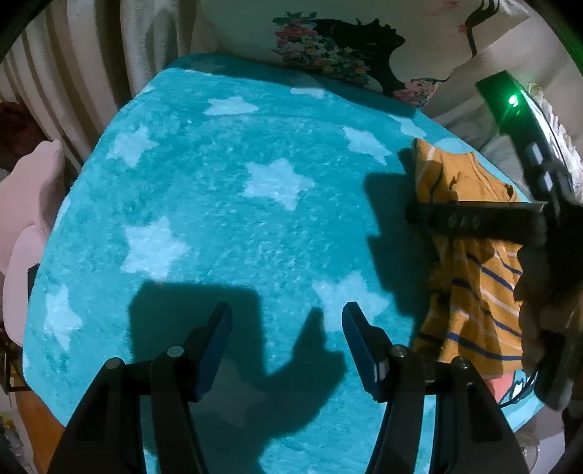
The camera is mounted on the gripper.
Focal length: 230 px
Prompt: Say whether the surface at (403, 231) sits closer to the lens than the surface at (280, 377) does.
Response: no

Prompt: How far is the surface at (289, 361) from where the picture was taken? Report lengths in metres.
Response: 0.132 m

Prompt: How far does the surface at (139, 171) sit from the surface at (332, 195)? Report lengths in metres.
Response: 0.167 m

Prompt: Measure the surface at (403, 231) to the surface at (383, 297), straight line. Report lengths in metres.
Response: 0.064 m

Prompt: Can you measure the surface at (289, 361) to the surface at (105, 162)? Report lengths in metres.
Response: 0.230 m

